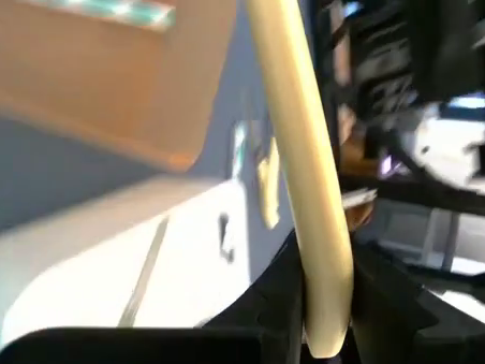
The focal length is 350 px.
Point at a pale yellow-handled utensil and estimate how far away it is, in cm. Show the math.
Pixel: (304, 184)
Endpoints: (286, 179), (335, 170)
Span in the image = √((335 − 286)² + (179 − 170)²) = 50 px
True span ≈ 1.2 cm
Distance = focal length × true span ÷ span in the image = 350 × 1.2 ÷ 50 = 8.4 cm
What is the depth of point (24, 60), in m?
0.212
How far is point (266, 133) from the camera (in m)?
0.491
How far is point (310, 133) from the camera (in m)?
0.083
